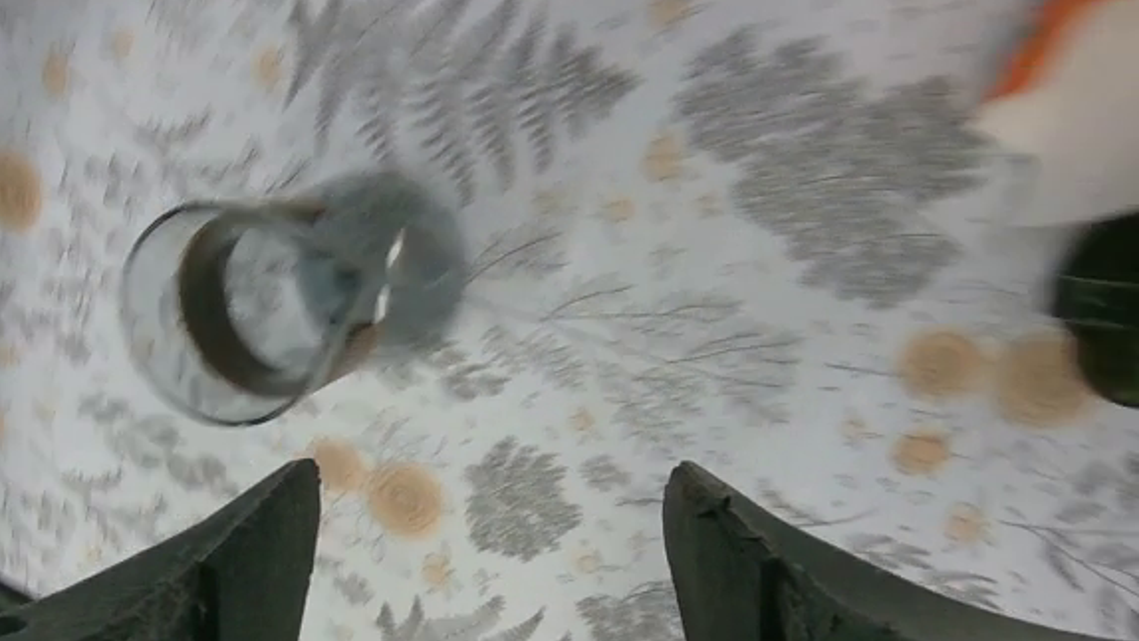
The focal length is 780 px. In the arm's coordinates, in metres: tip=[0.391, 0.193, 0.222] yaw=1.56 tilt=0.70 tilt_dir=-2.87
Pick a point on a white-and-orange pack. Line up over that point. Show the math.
White-and-orange pack: at (1076, 80)
Going straight down, the gripper lands at: (599, 331)
Error right in the picture ≈ 0.173 m
Error up in the picture ≈ 0.097 m
Picture right, in the arm's axes = (cos(yaw), sin(yaw)) = (cos(1.56), sin(1.56)) = (0.011, 1.000)
Picture up, in the arm's axes = (-sin(yaw), cos(yaw)) = (-1.000, 0.011)
Move = error right × picture right + error up × picture up = 0.173 × (0.011, 1.000) + 0.097 × (-1.000, 0.011) = (-0.095, 0.174) m
Target = tip + move = (0.391, 0.193) + (-0.095, 0.174) = (0.296, 0.367) m
Distance to move = √((-0.095)² + 0.174²) = 0.198 m
Lined up to begin with (within 0.02 m)? 0.198 ≥ 0.02, so no
